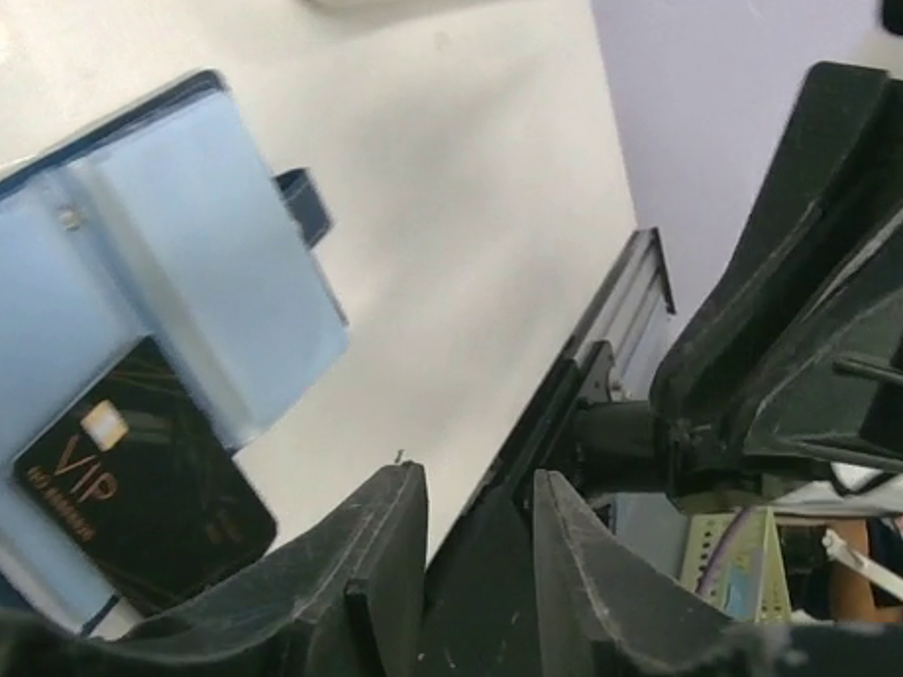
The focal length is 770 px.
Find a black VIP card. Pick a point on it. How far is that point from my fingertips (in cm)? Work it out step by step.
Where the fingertips would meet: at (467, 476), depth ≈ 15.0 cm
Black VIP card: at (130, 469), depth ≈ 21.3 cm
Forward = object depth - fingertip depth = 21.3 - 15.0 = 6.3 cm
Right of the fingertips ≈ -9.5 cm
Down from the fingertips ≈ 0.5 cm
Distance = √(forward² + right² + down²) = √(6.3² + (-9.5)² + 0.5²) = 11.4 cm
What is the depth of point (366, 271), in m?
0.329
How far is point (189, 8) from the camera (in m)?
0.246
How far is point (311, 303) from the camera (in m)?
0.268
